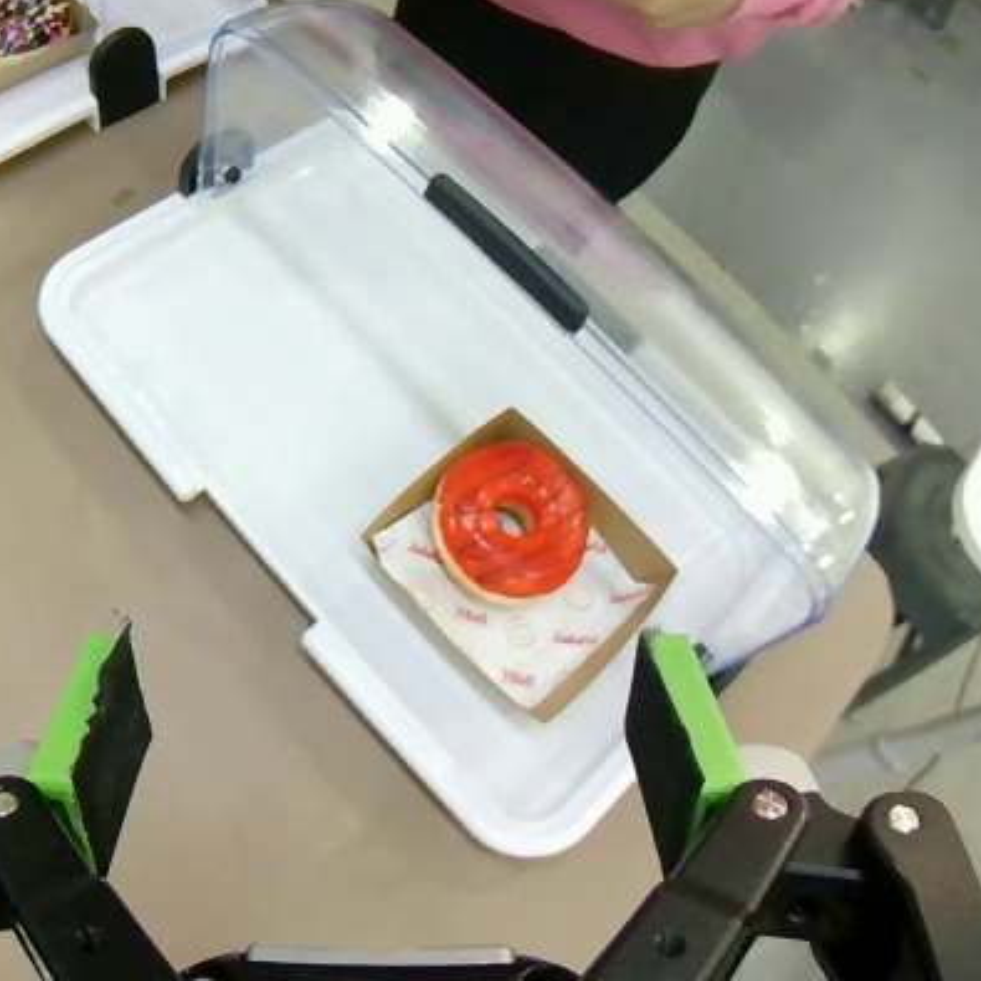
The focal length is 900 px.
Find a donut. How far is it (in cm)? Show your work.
Pixel: (507, 502)
Edge pixels: (511, 443), (511, 602)
Size in the image = 602 − 443 = 159 px
Real size ≈ 9.2 cm
Distance = focal length × real size / size in the image = 900 × 9.2 / 159 = 52.1 cm
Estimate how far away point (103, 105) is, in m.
0.61
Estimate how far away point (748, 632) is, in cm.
42.6
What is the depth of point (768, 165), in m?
2.14
